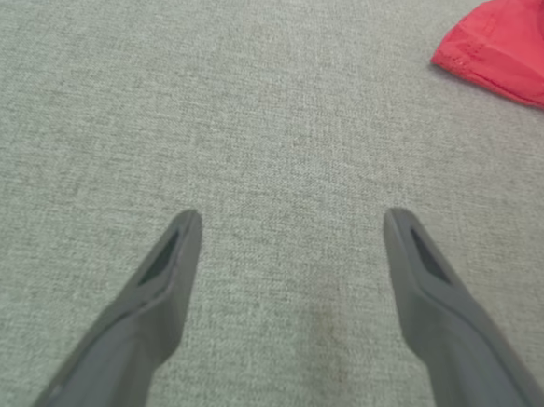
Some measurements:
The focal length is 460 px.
Q: Estimate how far the surface at column 90, row 364 lies from the surface at column 44, row 117 in the physical scene. Answer in cm. Return JSON.
A: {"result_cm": 13.0}
Q: Distance of the surface at column 90, row 364 from camera < 4cm? Return JSON.
A: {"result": false}
Q: How far from the camera would you say the surface at column 231, row 233 is (cm)? Return JSON.
A: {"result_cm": 15.5}
Q: Between the surface at column 439, row 134 and the surface at column 28, row 198, how far is it (cm)? Return JSON.
A: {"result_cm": 16.6}
